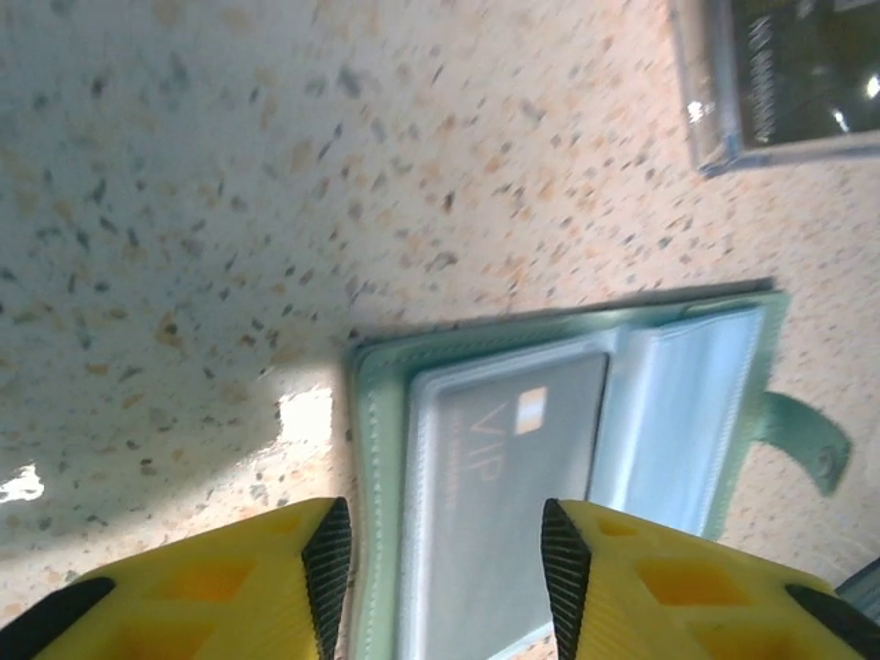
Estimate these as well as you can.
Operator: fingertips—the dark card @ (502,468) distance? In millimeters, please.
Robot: 40 mm
